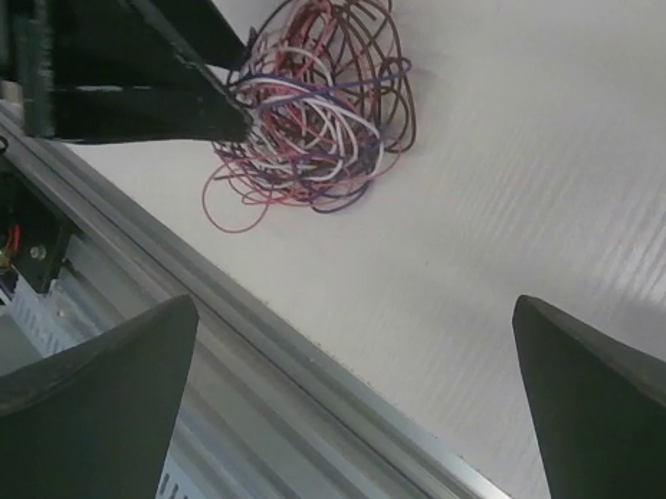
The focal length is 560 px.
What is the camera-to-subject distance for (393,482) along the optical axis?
0.915 feet

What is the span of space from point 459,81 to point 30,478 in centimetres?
24.0

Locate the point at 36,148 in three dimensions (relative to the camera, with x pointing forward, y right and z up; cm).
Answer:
(51.1, -26.3, 9.0)

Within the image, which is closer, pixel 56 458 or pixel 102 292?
pixel 56 458

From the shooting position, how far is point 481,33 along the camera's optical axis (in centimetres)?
25.9

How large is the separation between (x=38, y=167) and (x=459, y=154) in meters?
0.402

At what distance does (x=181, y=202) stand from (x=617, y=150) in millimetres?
271

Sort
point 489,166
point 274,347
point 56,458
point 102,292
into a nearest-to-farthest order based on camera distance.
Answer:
point 56,458, point 489,166, point 274,347, point 102,292

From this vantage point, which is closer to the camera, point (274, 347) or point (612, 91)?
point (612, 91)

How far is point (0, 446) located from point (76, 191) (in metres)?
0.436

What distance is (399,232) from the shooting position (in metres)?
0.281

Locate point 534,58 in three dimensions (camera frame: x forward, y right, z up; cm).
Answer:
(24.3, 9.0, 8.5)

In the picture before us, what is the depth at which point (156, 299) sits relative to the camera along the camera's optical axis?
396 mm

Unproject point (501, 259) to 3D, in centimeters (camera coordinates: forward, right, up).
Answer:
(24.8, 7.6, -0.4)

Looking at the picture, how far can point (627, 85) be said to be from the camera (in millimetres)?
219

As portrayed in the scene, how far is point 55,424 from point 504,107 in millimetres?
224

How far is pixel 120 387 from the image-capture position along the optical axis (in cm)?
10.5

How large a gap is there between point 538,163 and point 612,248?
0.048 m

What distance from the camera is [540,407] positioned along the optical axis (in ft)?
0.421

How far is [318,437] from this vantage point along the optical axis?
0.307m

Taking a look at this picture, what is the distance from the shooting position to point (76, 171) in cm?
46.7

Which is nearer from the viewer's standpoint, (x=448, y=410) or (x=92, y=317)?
(x=448, y=410)

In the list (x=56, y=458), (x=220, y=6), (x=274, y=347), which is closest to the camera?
(x=56, y=458)
